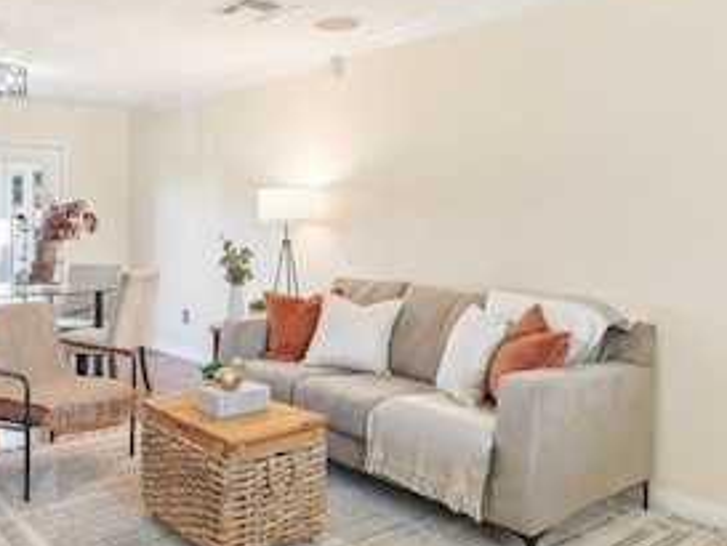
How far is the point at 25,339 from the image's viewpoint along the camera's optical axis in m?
3.69

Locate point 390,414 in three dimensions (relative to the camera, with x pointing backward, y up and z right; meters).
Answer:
(-3.03, -0.57, 0.10)

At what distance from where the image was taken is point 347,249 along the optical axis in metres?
4.74

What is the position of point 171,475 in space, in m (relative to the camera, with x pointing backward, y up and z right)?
(-2.82, -0.76, -0.73)

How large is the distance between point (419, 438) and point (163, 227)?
444 centimetres

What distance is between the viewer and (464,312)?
136 inches

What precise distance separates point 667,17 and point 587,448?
1.79 metres

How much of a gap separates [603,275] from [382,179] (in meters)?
1.57

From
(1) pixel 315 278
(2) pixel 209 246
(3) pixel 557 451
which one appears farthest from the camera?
(2) pixel 209 246

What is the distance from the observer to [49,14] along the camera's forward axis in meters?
3.87

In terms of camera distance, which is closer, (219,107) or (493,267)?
(493,267)

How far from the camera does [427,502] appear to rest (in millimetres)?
3203

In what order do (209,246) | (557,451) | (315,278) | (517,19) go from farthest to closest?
(209,246)
(315,278)
(517,19)
(557,451)

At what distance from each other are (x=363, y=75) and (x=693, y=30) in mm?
2071

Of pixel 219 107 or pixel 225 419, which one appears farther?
pixel 219 107

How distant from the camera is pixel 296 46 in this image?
4.65 m

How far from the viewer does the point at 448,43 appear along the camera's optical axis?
156 inches

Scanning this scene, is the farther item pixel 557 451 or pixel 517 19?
pixel 517 19

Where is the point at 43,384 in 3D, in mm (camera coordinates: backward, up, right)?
(-3544, -528, -1533)

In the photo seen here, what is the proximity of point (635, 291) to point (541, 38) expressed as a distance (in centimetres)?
128

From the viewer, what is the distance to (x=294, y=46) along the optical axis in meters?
4.66

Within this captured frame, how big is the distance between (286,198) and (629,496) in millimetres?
2660

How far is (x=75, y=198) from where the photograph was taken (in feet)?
22.6
